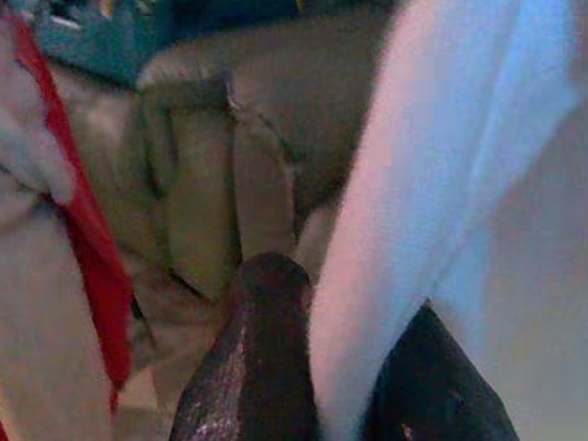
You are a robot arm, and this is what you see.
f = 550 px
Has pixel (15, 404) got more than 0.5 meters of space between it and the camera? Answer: no
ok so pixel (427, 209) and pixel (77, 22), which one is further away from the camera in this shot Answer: I'd go with pixel (77, 22).
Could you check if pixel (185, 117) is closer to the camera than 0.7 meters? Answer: no
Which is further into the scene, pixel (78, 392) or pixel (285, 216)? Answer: Pixel (285, 216) is the farther one.
